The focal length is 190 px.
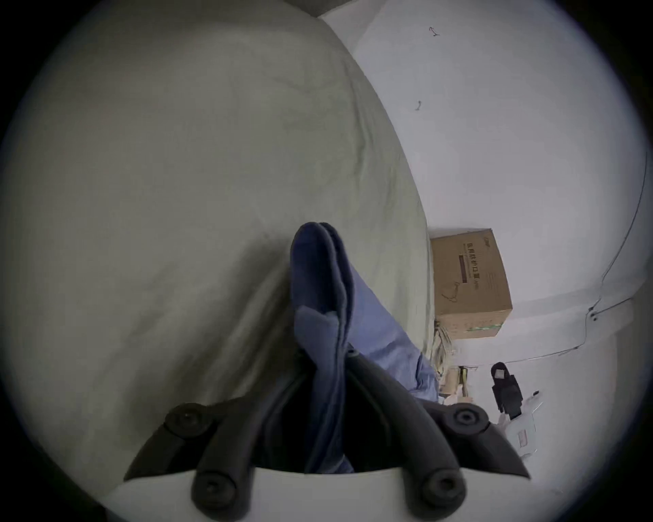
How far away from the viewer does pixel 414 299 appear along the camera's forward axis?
0.466m

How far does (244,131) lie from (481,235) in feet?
4.929

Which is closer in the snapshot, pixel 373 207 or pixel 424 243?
pixel 373 207

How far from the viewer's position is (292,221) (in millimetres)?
134

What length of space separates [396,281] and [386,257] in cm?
6.2

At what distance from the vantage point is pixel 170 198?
2.60 inches

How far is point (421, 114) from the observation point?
65.8cm

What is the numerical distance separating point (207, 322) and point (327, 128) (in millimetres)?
228

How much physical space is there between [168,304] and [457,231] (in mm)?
1512

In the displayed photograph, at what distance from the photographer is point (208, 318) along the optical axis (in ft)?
0.256

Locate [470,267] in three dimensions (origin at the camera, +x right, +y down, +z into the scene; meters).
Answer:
(0.912, 0.036, 1.008)

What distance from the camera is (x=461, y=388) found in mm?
1962

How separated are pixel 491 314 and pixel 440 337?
341mm

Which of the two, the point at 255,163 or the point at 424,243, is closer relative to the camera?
the point at 255,163

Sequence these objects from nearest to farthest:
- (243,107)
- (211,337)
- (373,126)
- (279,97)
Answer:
(211,337) < (243,107) < (279,97) < (373,126)

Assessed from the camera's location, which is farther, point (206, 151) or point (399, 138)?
point (399, 138)

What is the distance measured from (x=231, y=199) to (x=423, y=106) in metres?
0.994

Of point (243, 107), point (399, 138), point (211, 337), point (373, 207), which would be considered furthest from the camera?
point (399, 138)

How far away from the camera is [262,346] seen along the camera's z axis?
100 mm

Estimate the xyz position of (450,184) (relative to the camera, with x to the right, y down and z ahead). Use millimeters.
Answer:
(711, -449, 909)

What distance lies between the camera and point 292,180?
13.9 cm

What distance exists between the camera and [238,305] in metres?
0.093

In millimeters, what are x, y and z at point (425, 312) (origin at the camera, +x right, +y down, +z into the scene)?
(352, 181, 617)
